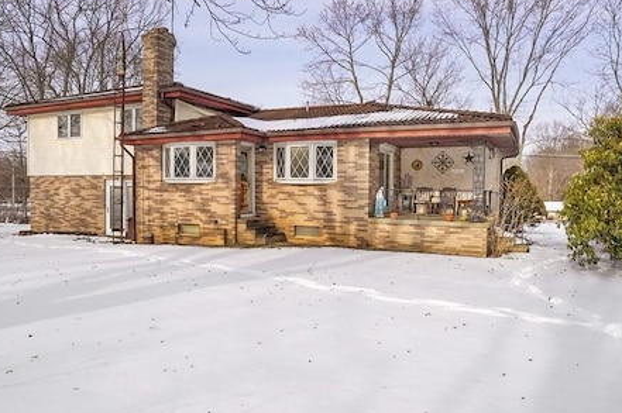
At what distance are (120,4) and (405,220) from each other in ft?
64.3

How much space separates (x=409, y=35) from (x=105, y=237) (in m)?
20.6

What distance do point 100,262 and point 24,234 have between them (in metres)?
8.57

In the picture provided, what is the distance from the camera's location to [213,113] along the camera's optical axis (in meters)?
15.5

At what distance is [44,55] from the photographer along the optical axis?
972 inches

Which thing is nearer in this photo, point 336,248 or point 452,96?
point 336,248

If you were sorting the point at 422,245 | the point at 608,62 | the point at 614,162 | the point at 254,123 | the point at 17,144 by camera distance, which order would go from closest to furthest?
1. the point at 614,162
2. the point at 422,245
3. the point at 254,123
4. the point at 608,62
5. the point at 17,144

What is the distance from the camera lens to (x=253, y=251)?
11039 millimetres

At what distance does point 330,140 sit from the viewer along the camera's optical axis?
12170 mm

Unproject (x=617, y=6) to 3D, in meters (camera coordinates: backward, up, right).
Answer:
(-21.38, 9.40, 14.33)

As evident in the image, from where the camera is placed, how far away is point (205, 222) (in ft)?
41.3

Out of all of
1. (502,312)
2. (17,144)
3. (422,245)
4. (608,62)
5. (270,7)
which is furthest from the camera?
(17,144)

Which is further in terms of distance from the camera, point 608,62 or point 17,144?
point 17,144

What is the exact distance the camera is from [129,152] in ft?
45.3

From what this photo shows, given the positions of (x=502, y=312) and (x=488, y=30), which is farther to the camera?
(x=488, y=30)

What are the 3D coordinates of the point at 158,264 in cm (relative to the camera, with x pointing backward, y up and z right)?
(-927, -121, -318)

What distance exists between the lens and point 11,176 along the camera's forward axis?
29982 millimetres

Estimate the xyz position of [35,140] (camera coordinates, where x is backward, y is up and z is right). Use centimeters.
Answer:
(-1645, 249, -1033)

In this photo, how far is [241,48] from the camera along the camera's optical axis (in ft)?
13.7

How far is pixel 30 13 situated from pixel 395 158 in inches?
856

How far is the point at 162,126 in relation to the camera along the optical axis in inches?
542

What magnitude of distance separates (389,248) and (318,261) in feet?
8.79

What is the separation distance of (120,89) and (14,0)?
6656mm
